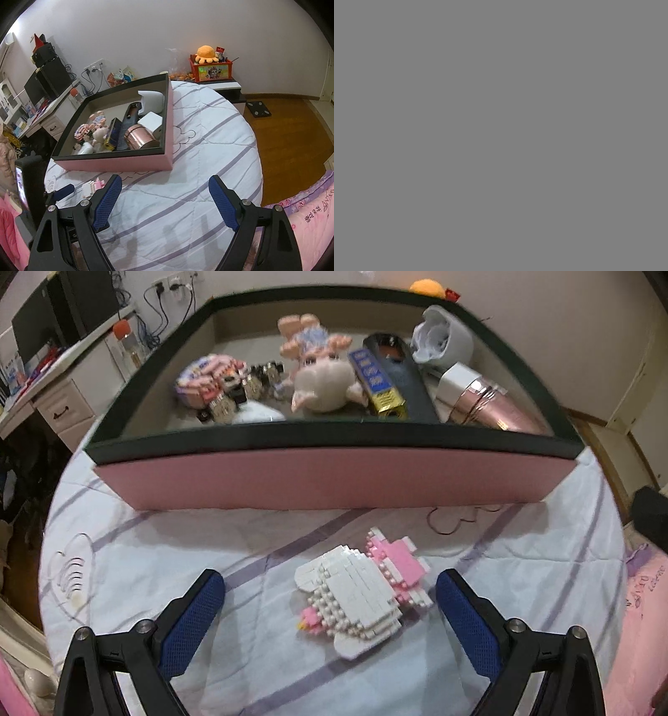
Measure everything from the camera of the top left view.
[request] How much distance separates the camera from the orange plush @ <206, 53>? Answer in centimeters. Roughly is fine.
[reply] ~76 centimeters.
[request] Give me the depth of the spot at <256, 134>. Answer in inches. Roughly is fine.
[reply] ~38 inches.
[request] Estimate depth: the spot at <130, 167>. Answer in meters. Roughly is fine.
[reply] ~0.20 meters.
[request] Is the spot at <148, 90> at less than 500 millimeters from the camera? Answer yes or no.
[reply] Yes.
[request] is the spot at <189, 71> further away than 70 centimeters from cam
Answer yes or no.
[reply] Yes.
